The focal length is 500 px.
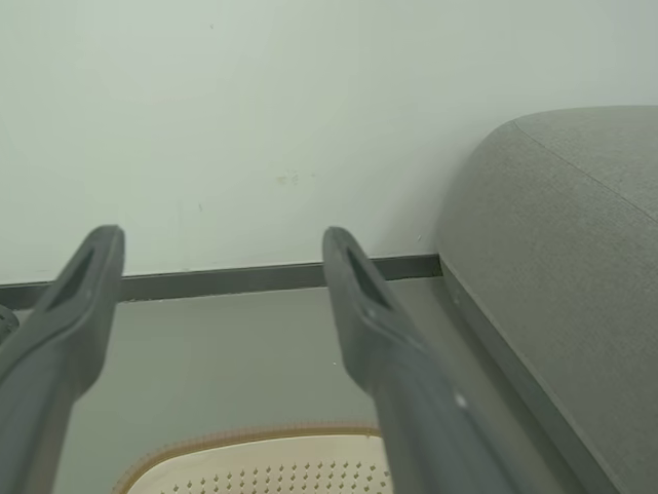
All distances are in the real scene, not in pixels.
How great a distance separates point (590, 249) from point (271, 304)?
1.434ft

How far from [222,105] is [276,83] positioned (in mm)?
74

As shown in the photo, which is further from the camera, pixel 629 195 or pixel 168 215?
pixel 168 215

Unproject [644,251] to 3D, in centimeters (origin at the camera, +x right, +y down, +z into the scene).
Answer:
(28.1, 0.3, 51.0)

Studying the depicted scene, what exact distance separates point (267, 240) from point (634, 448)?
486 mm

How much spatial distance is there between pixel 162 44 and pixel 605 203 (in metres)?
0.503

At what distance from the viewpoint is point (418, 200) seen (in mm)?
808

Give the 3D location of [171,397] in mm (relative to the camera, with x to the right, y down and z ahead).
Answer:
(-202, 198, 626)

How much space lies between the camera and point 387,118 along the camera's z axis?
27.78 inches

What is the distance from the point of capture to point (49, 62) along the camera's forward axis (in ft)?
1.690

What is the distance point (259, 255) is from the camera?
777 millimetres

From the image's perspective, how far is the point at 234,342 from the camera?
0.723 metres

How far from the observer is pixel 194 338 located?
71.5 centimetres

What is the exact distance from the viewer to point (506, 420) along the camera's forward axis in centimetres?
69.2

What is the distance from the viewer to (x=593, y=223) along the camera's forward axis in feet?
1.819

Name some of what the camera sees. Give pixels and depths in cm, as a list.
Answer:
- basket (258,480): 47.6 cm

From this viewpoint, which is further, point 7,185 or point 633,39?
point 633,39
